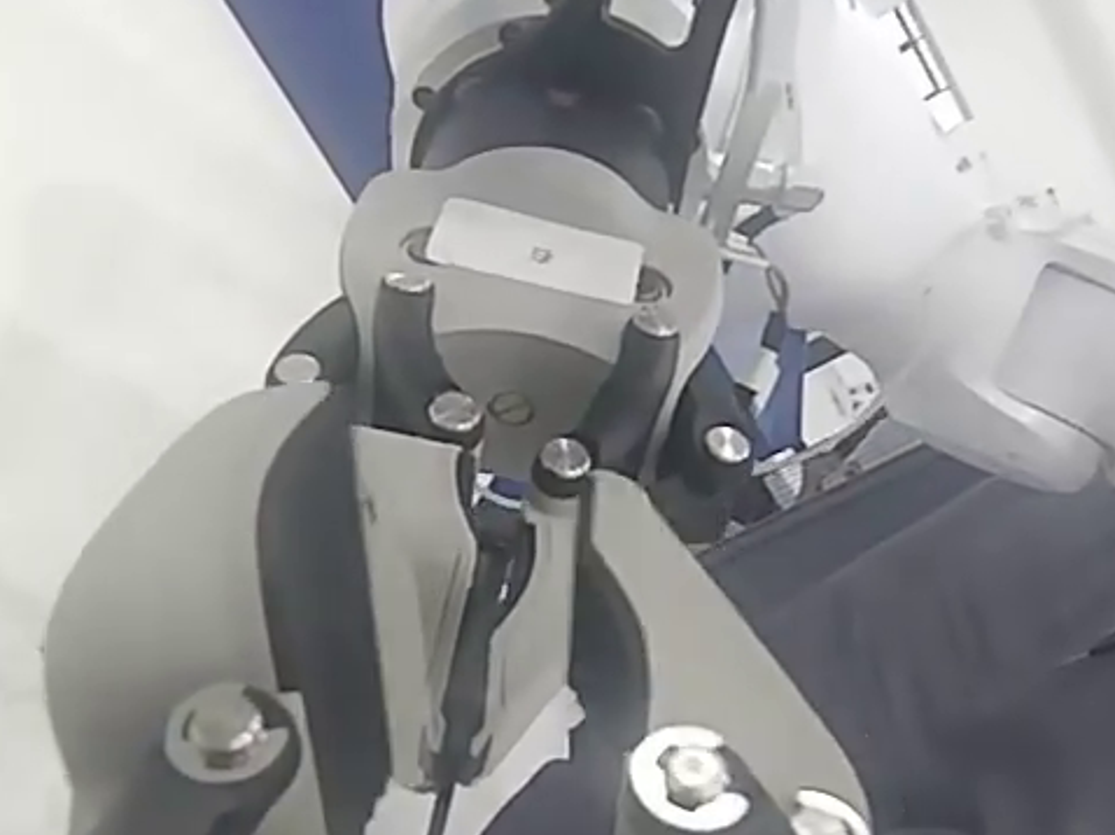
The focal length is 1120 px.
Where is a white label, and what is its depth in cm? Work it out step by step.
Location: (472, 234)
Edge pixels: (435, 228), (637, 274)
Apparent size = sqrt((637 - 435)**2 + (274 - 228)**2) = 207 px
Real size ~ 3.9 cm
Depth = focal length * real size / apparent size = 1120 * 3.9 / 207 = 21.1 cm
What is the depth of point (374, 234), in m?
0.213
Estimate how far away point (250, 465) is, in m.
0.115
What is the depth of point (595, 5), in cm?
22.8
